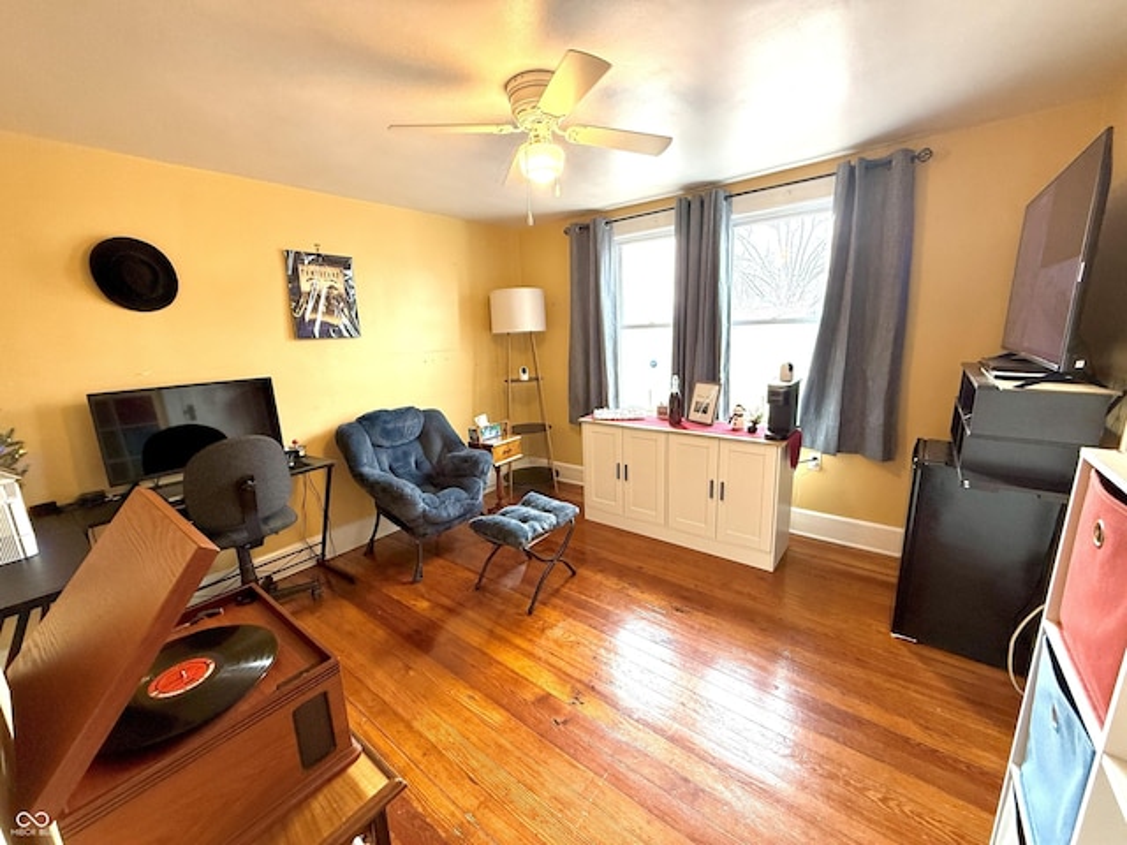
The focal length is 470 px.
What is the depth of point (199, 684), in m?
0.668
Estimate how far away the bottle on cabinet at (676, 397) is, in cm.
310.7
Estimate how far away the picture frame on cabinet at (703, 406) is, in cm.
307.6
